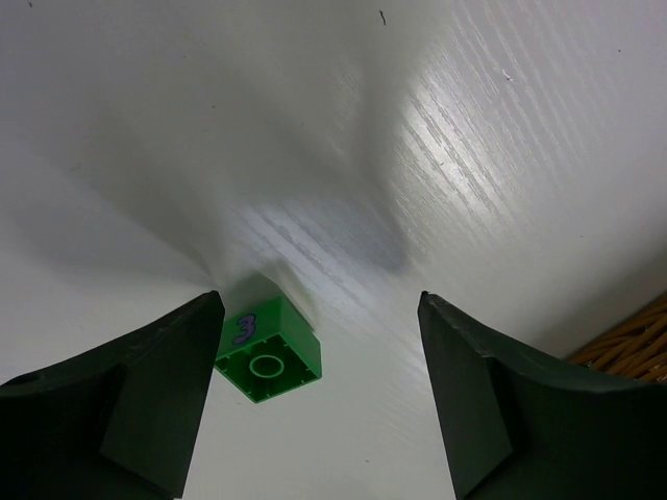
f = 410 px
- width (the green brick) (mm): 38
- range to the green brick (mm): 154
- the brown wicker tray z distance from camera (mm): 177
